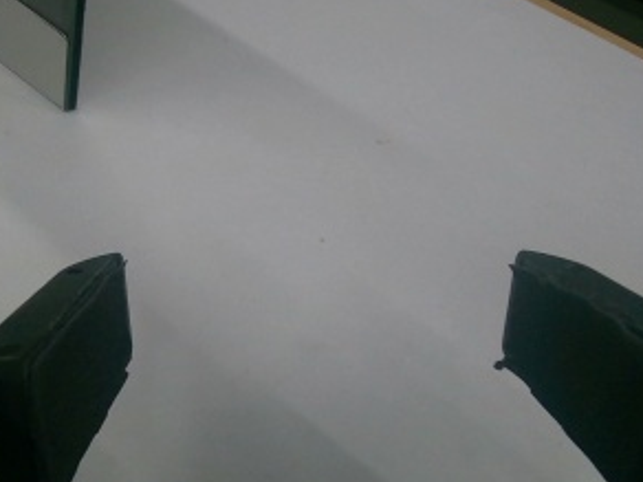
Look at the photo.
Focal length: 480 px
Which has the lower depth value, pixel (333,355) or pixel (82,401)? Pixel (82,401) is closest.
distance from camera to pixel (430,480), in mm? 130 millimeters.
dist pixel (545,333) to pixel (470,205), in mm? The distance is about 129 millimeters.
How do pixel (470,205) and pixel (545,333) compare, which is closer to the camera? Going with pixel (545,333).
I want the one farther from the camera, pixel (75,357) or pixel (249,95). I'd go with pixel (249,95).
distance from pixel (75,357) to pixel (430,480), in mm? My estimate is 102 millimeters.
